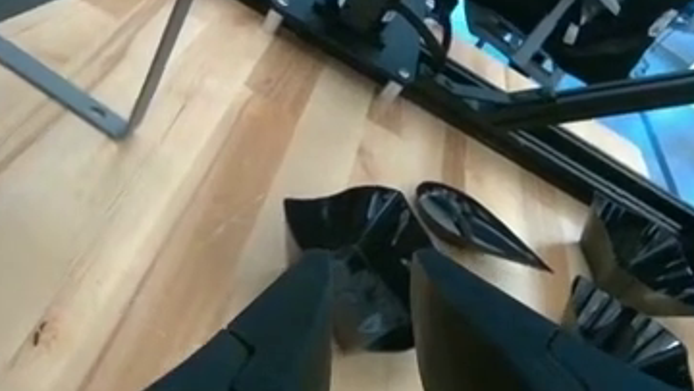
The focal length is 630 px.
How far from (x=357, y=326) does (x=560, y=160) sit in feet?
0.982

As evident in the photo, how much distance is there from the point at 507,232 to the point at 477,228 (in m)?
0.024

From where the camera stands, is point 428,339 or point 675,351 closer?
point 428,339

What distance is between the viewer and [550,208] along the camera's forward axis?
504 millimetres

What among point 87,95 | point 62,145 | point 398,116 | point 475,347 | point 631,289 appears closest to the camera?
point 475,347

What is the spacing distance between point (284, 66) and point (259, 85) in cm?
3.9

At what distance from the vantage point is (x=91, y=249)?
0.874 feet

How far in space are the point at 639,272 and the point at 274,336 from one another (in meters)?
0.468

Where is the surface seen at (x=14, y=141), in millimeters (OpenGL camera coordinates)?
(-155, 25, -282)

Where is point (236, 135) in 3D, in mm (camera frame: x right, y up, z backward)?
(-66, 36, -368)

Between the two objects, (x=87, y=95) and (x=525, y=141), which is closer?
(x=87, y=95)

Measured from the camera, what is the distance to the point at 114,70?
1.150 ft

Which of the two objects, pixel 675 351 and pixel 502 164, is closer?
pixel 675 351

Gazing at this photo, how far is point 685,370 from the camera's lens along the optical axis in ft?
1.245

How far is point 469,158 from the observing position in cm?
49.2

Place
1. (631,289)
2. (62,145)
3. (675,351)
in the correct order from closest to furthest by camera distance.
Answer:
1. (62,145)
2. (675,351)
3. (631,289)

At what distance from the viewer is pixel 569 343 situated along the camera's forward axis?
0.073 m

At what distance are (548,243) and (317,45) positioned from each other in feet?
0.754

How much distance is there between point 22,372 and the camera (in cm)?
21.9

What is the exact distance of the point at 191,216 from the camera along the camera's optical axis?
0.308 m

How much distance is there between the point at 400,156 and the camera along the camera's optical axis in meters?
0.443

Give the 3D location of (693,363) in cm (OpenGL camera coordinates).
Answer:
(24.5, -11.9, -45.6)

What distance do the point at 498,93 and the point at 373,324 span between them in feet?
0.942
